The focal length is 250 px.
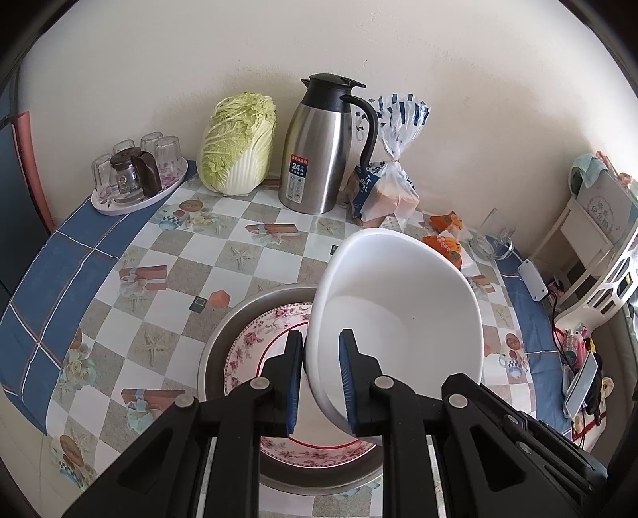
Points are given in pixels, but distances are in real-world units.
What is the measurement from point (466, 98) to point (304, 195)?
1.443ft

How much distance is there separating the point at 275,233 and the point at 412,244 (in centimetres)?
32.8

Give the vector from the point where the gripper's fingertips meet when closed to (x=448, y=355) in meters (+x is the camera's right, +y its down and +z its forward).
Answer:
(0.084, 0.018, 0.005)

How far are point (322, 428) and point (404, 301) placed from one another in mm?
162

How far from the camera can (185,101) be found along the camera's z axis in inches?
16.88

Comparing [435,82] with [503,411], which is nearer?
[503,411]

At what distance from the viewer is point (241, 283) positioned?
34.8 centimetres

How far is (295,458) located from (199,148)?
501mm

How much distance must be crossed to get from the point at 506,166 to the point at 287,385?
2.308 feet

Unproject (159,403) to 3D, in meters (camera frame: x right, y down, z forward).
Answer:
(-0.187, 0.152, 0.213)

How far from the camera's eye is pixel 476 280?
1.503ft

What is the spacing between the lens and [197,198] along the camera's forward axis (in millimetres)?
456

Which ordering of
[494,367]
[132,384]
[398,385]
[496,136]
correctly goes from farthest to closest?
[496,136]
[494,367]
[132,384]
[398,385]

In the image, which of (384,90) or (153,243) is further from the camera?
(384,90)

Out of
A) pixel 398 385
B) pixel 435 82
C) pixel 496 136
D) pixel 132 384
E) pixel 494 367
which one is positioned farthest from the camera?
pixel 496 136

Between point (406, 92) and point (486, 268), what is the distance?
0.448 meters

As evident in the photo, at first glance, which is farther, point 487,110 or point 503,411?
point 487,110

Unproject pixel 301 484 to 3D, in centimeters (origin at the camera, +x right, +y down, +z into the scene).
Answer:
(-1.4, 18.1, 15.2)

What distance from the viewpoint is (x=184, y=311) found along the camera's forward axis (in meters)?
0.298

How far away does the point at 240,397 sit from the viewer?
7.0 cm

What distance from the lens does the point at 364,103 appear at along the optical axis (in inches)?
12.99

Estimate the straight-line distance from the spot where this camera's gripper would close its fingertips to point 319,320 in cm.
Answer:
4.0

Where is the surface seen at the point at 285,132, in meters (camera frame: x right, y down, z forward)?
(-0.074, -0.322, 0.487)

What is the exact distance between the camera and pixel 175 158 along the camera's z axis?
47.9 centimetres

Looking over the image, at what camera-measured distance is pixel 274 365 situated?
0.090 meters

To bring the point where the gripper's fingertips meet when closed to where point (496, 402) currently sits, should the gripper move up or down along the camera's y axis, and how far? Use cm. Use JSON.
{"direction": "down", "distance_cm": 2.7}

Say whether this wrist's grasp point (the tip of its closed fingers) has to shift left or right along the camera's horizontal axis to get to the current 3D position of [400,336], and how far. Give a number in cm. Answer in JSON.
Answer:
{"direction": "right", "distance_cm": 5.9}
